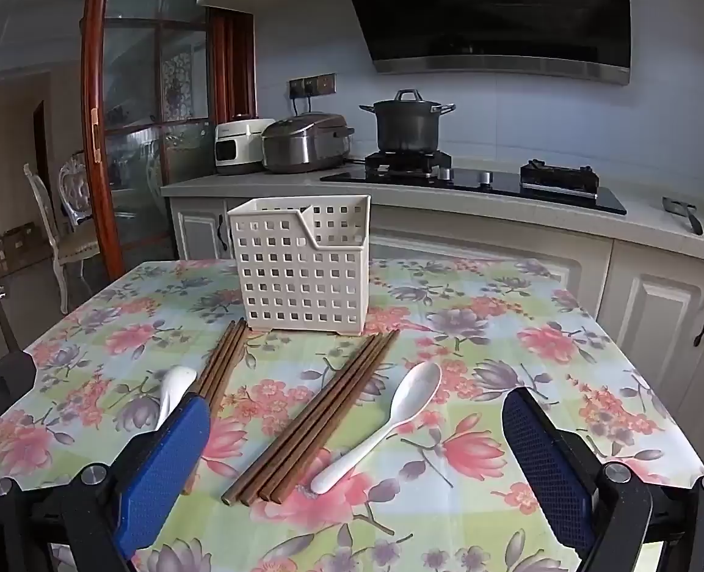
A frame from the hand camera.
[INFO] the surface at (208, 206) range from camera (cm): 125.8
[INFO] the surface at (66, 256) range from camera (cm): 206.2
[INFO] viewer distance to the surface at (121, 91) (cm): 122.0
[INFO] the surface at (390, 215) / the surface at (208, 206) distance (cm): 71.4
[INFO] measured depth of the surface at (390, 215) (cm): 89.3
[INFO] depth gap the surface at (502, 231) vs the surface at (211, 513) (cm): 54.3
